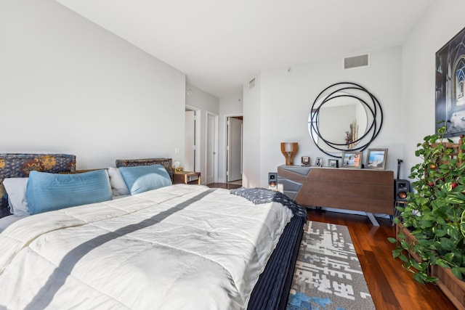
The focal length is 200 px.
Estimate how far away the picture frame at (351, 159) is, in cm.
318.9
